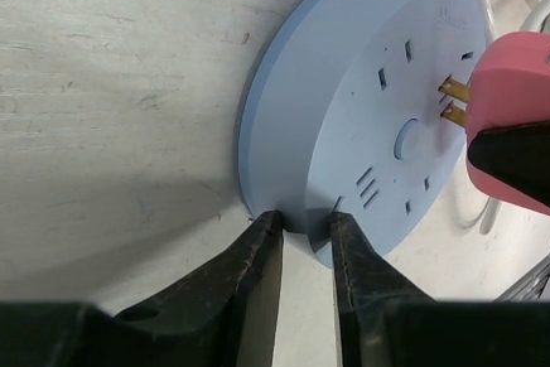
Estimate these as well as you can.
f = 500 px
Operator: Estimate the left/right move needed to align the gripper with the pink plug.
Robot: With respect to the gripper tips, the lateral displacement of the pink plug is 6.2 cm to the right.
Operator: Forward distance along the tool axis, fingertips to the pink plug?
Robot: Depth-wise, along the approach, the pink plug lies in front of the fingers by 2.3 cm.
